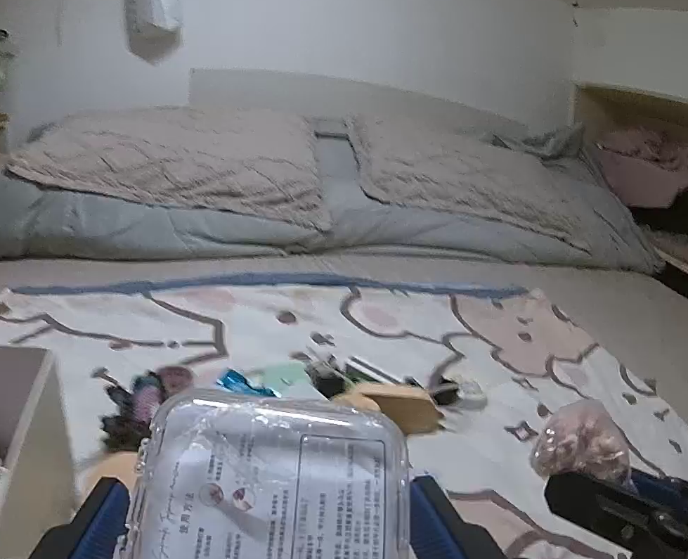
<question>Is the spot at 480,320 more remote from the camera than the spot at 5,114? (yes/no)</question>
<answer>no</answer>
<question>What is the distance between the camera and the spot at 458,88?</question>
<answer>134.2 centimetres</answer>
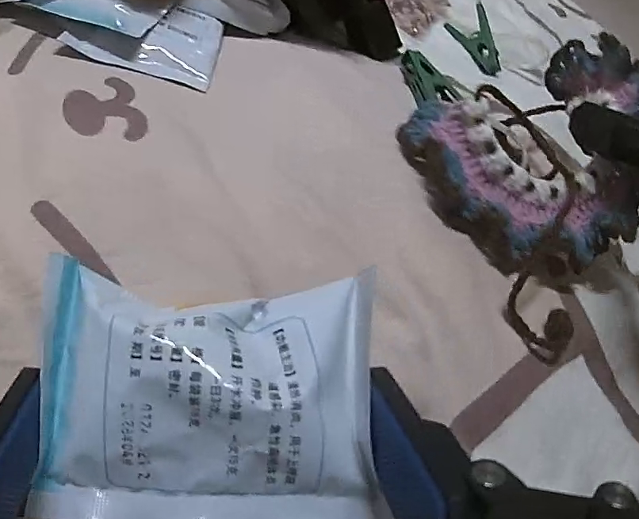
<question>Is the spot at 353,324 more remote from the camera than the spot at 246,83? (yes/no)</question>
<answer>no</answer>
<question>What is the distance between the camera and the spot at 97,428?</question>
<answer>9.2 centimetres</answer>
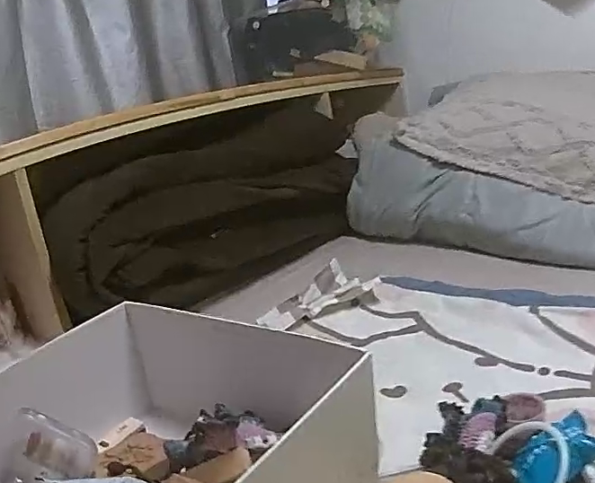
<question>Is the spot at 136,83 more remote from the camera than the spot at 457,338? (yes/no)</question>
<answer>yes</answer>
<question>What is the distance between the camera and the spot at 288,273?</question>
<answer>90.7 centimetres</answer>
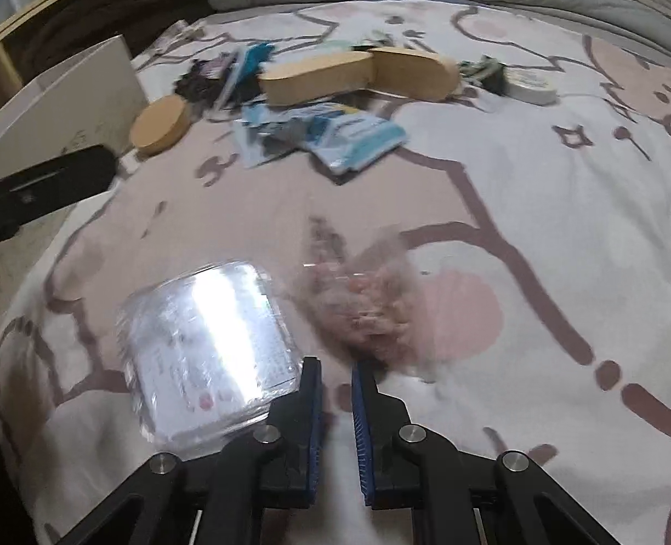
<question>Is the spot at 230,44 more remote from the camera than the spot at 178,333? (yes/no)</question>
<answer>yes</answer>
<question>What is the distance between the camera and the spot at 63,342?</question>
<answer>16.2 centimetres</answer>
